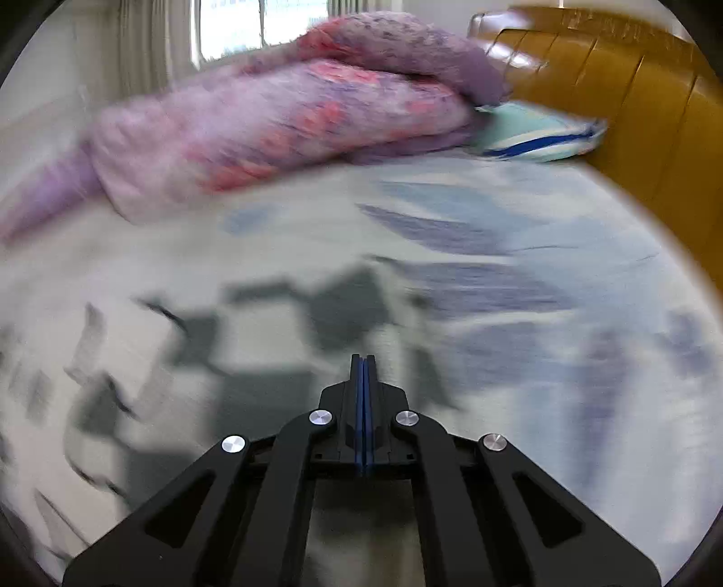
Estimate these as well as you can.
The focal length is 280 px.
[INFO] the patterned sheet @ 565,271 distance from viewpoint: 7.7 in
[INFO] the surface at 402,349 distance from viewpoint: 6.0 in
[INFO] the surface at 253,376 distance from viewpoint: 5.5 in
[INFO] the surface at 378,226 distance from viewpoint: 9.6 in
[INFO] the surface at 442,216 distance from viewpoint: 10.2 in
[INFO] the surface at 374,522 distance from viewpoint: 3.4 in
